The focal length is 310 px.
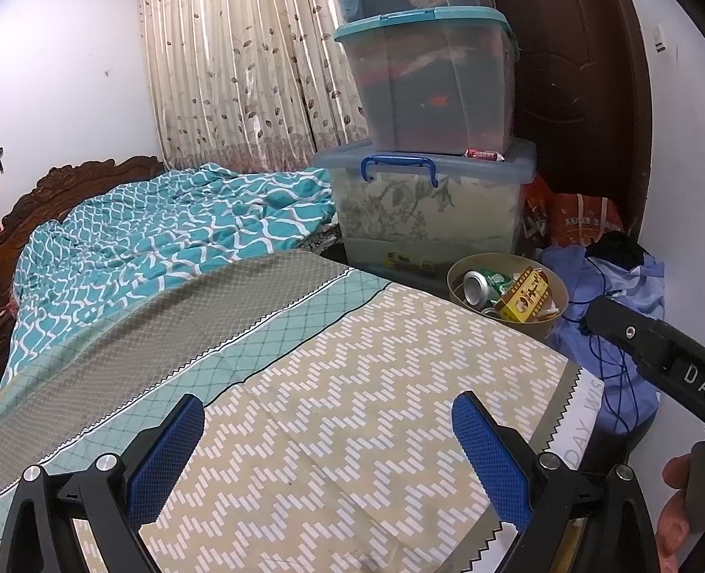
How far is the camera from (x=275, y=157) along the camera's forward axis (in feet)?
5.196

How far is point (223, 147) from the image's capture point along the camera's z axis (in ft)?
5.494

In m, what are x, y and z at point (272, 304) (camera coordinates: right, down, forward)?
(-0.125, 0.028, 0.478)

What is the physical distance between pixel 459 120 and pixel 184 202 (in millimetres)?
1436

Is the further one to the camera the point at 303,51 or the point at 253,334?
the point at 303,51

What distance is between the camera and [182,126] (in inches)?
70.54

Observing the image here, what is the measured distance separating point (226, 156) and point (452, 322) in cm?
182.8

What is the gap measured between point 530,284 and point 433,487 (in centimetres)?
36.5

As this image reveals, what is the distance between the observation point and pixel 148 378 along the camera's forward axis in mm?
347

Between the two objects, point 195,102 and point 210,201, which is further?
point 195,102

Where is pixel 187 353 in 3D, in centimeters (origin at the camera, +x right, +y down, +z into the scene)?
(-23.2, 9.1, 38.6)

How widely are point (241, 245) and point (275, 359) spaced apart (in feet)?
1.534

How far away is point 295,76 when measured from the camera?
1.225 m

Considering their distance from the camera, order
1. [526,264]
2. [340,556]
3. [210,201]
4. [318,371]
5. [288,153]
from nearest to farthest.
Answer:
[340,556] → [318,371] → [526,264] → [210,201] → [288,153]

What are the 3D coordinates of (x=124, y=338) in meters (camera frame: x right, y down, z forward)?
(-0.405, 0.085, 0.440)

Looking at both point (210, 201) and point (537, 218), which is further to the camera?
point (210, 201)

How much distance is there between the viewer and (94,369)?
37.2cm

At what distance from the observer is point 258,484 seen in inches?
8.55

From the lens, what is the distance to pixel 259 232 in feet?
2.444

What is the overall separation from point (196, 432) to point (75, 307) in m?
0.962

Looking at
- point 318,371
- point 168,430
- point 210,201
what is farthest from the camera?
point 210,201

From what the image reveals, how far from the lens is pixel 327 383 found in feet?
1.043

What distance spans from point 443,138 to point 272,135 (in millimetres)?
1226
